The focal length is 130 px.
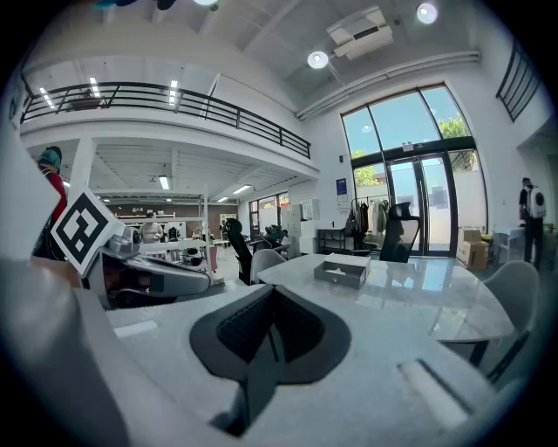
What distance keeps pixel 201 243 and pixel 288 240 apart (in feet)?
9.608

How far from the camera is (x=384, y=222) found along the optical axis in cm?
251.8

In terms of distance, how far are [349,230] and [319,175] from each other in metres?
1.970

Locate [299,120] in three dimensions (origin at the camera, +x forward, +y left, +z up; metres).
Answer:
(4.159, -0.839, 3.701)

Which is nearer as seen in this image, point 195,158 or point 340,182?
point 195,158

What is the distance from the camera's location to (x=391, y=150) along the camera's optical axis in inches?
100.17

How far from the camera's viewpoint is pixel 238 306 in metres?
0.069

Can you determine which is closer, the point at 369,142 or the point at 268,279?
the point at 268,279

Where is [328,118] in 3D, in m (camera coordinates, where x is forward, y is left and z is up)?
(3.648, -1.744, 3.449)

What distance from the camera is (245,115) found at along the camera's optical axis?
8.627 ft

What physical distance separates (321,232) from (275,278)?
3.417m

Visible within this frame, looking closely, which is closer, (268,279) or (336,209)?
(268,279)

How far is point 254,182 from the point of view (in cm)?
485.1

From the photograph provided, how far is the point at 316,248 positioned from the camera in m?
3.709

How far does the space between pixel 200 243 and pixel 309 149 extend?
14.281 feet

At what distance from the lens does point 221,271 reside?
9.729ft

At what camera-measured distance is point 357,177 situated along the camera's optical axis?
337.7 centimetres
